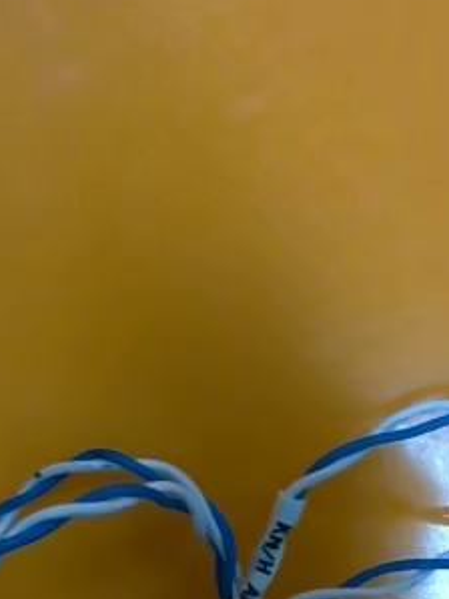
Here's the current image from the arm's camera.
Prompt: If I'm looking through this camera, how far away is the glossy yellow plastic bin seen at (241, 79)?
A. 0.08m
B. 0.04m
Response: A

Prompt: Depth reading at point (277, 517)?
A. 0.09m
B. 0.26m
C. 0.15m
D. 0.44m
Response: A

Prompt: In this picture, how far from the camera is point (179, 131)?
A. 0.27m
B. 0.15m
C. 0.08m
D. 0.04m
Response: C

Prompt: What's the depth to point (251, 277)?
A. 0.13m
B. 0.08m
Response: B

